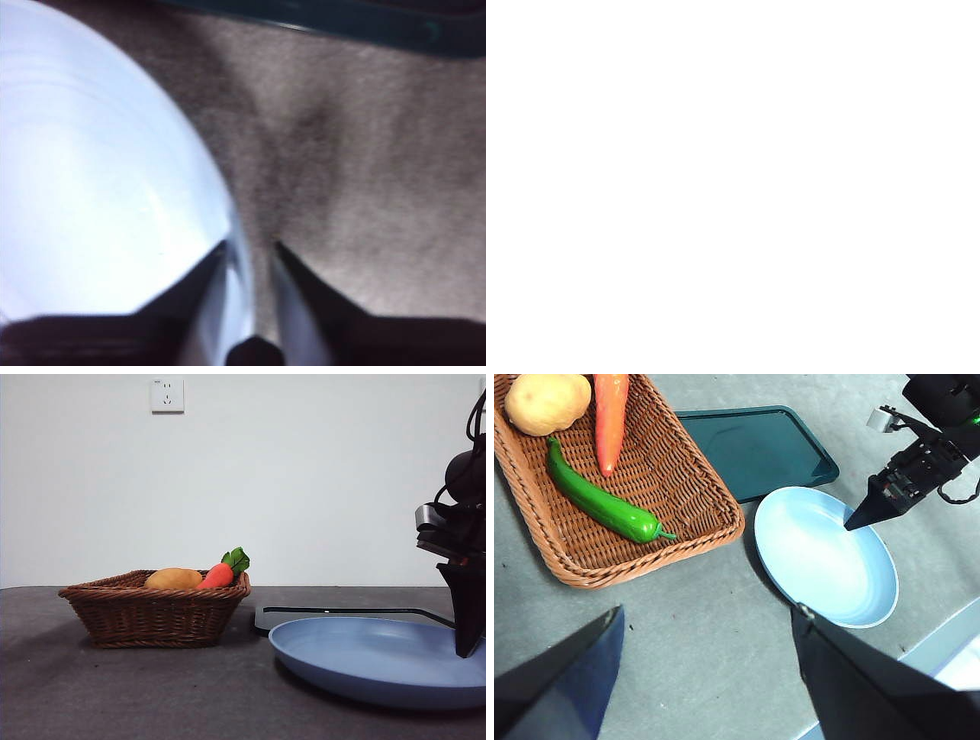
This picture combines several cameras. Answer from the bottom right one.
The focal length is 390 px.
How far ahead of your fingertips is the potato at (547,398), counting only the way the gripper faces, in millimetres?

301 mm.

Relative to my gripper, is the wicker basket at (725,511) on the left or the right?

Right.

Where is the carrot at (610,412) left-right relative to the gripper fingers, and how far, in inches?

4 in to the left.

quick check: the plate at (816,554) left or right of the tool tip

Right.

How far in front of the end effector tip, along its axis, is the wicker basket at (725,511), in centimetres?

27 cm.

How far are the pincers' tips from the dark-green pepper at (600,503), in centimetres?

27 cm.

